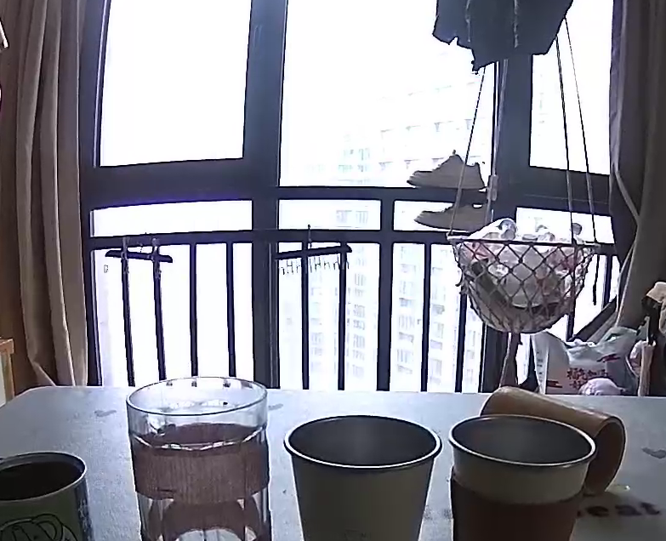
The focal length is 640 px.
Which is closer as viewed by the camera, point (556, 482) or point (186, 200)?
point (556, 482)

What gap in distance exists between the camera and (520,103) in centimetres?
212.0

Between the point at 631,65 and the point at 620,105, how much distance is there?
0.534 ft

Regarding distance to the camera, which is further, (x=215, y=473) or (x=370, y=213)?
(x=370, y=213)

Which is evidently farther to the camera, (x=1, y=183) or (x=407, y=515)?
(x=1, y=183)

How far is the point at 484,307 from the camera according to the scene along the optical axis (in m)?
1.55

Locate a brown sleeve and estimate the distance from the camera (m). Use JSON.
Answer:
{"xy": [514, 514], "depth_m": 0.291}

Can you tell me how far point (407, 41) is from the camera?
2.15 metres

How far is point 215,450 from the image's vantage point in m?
0.29

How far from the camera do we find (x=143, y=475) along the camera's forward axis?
0.29m

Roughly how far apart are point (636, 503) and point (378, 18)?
2.03 meters

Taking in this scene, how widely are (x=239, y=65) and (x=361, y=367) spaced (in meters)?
1.16

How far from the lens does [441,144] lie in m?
2.15

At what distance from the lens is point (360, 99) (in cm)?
216.9

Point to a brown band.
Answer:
(199,492)

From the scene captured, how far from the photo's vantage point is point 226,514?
11.57 inches

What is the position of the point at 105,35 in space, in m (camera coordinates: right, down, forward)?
(-0.851, -0.926, 2.191)

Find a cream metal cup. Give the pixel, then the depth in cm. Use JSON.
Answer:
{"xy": [361, 518], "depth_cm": 28.9}

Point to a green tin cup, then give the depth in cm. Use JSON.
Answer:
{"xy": [35, 535], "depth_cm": 28.7}

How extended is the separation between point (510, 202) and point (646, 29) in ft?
2.69

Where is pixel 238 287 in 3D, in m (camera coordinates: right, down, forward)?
(-0.324, 0.051, 2.188)
